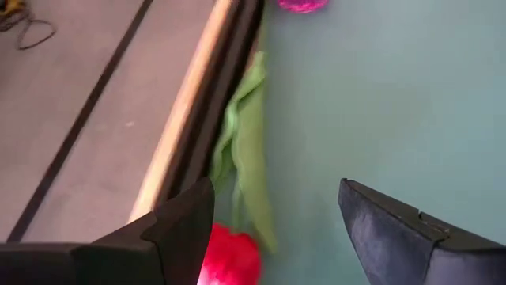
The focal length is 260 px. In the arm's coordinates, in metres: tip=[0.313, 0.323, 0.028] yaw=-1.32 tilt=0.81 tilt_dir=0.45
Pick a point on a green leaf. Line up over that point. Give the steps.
Green leaf: at (247, 150)
Spot straight below the gripper: (285, 203)
Gap right in the picture: about -0.016 m
Gap up in the picture: about 0.023 m
Picture right, in the arm's axes = (cos(yaw), sin(yaw)) = (cos(-1.32), sin(-1.32)) = (0.248, -0.969)
Picture up, in the arm's axes = (-sin(yaw), cos(yaw)) = (0.969, 0.248)
Move = gap right * picture right + gap up * picture up = -0.016 * (0.248, -0.969) + 0.023 * (0.969, 0.248) = (0.018, 0.021) m
New position = tip + move = (0.313, 0.323) + (0.018, 0.021) = (0.331, 0.344) m
Distance to move = sqrt(0.018^2 + 0.021^2) = 0.028 m
Lined up already (within 0.02 m)? 0.028 >= 0.02, so no
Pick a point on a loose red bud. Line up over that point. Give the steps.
Loose red bud: at (230, 259)
Spot straight below the gripper: (285, 203)
Gap right in the picture: about -0.020 m
Gap up in the picture: about -0.027 m
Picture right, in the arm's axes = (cos(yaw), sin(yaw)) = (cos(-1.32), sin(-1.32)) = (0.248, -0.969)
Picture up, in the arm's axes = (-sin(yaw), cos(yaw)) = (0.969, 0.248)
Move = gap right * picture right + gap up * picture up = -0.020 * (0.248, -0.969) + (-0.027) * (0.969, 0.248) = (-0.031, 0.013) m
New position = tip + move = (0.313, 0.323) + (-0.031, 0.013) = (0.282, 0.336) m
Distance to move = sqrt((-0.031)^2 + 0.013^2) = 0.034 m
Lined up already (within 0.02 m)? 0.034 >= 0.02, so no
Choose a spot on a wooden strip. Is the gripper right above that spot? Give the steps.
Wooden strip: at (185, 96)
Spot straight below the gripper: (285, 203)
Gap right in the picture: about -0.056 m
Gap up in the picture: about 0.063 m
Picture right, in the arm's axes = (cos(yaw), sin(yaw)) = (cos(-1.32), sin(-1.32)) = (0.248, -0.969)
Picture up, in the arm's axes = (-sin(yaw), cos(yaw)) = (0.969, 0.248)
Move = gap right * picture right + gap up * picture up = -0.056 * (0.248, -0.969) + 0.063 * (0.969, 0.248) = (0.047, 0.070) m
New position = tip + move = (0.313, 0.323) + (0.047, 0.070) = (0.360, 0.393) m
Distance to move = sqrt(0.047^2 + 0.070^2) = 0.084 m
Lined up (within 0.02 m)? 0.084 >= 0.02, so no
